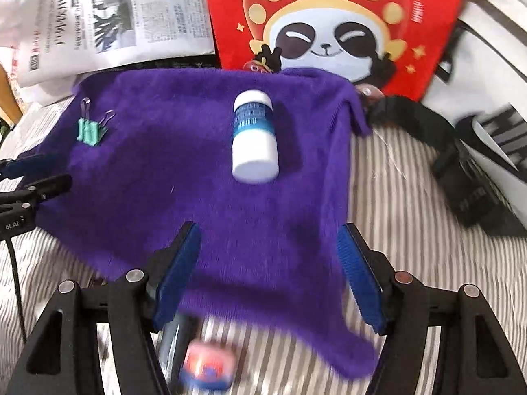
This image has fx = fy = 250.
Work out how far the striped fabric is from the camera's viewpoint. Approx. 19.2 cm.
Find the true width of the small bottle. Approx. 3.4 cm.
